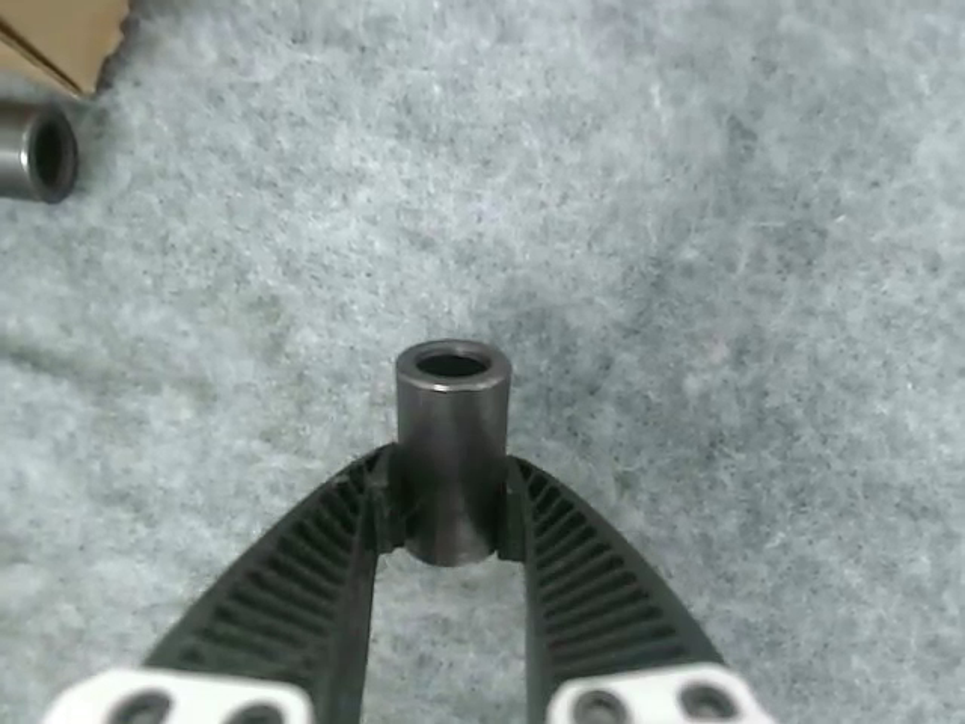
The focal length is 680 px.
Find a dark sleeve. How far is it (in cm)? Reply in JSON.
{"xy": [451, 415], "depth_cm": 11.1}
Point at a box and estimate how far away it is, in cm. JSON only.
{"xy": [61, 29], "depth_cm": 11.8}
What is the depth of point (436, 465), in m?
0.115
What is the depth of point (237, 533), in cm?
13.9
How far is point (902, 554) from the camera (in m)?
0.152
